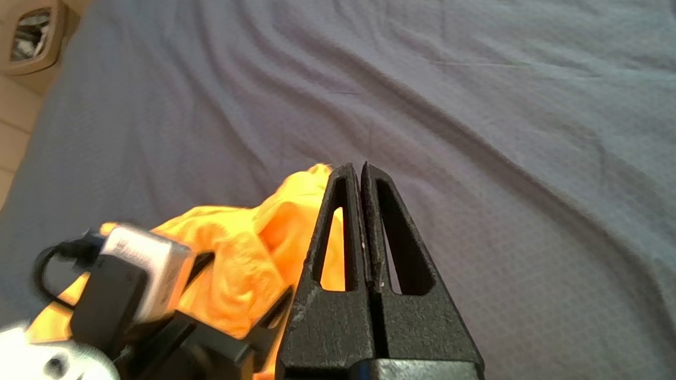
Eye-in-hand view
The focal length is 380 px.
How far is the spot at pixel (424, 156) from me, looking through this camera, in metres? Return JSON.
Answer:
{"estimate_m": 0.35}
depth from camera for the spot at pixel (39, 178)
Measure in metres. Return JSON.
Answer:
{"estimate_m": 0.44}
Where along the depth axis is the spot at pixel (496, 129), counting from the camera, in metres? Return JSON.
Answer:
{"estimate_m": 0.34}
